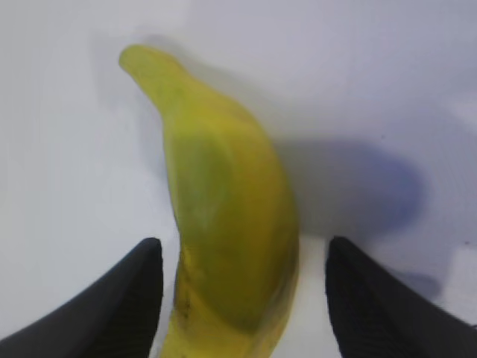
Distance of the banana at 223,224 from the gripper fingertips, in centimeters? roughly 2.9 centimeters
